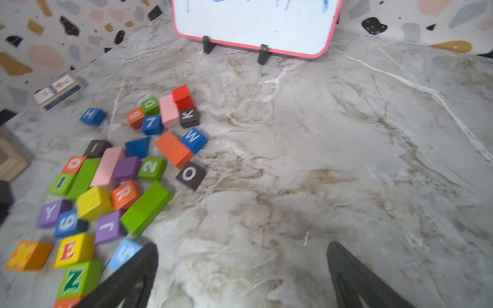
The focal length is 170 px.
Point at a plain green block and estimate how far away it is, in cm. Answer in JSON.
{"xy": [86, 173], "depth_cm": 25.7}
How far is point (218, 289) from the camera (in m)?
0.180
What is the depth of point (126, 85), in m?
0.380
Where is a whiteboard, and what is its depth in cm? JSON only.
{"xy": [293, 26], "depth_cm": 30.4}
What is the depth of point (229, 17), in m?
0.344
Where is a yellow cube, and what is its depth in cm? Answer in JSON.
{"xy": [76, 251], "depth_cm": 19.9}
